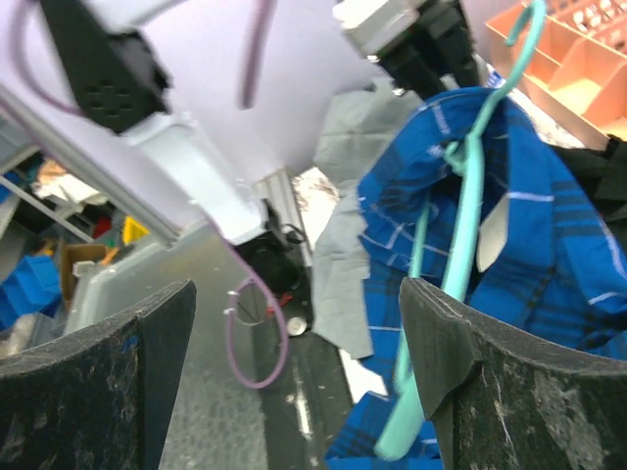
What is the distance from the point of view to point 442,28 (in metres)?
0.271

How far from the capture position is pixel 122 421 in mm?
90

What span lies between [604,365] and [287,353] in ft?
1.683

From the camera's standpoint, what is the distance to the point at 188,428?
54.8 centimetres

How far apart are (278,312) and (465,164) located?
38.3cm

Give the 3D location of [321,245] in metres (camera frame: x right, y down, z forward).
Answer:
(0.010, 0.013, 0.606)

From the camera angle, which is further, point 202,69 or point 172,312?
point 202,69

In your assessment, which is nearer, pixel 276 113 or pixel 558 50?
pixel 558 50

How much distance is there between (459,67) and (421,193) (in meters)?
0.111

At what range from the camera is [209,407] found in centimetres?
55.1

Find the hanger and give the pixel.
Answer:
(460, 255)

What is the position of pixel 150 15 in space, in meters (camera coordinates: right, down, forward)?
(-0.135, -0.182, 0.313)

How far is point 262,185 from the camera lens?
2.687 ft

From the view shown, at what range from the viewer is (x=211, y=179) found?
43.5 centimetres

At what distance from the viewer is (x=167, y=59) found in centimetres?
62.3

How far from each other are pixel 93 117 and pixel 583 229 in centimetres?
40.9

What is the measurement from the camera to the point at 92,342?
0.084m

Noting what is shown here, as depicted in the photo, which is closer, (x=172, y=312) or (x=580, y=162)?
(x=172, y=312)
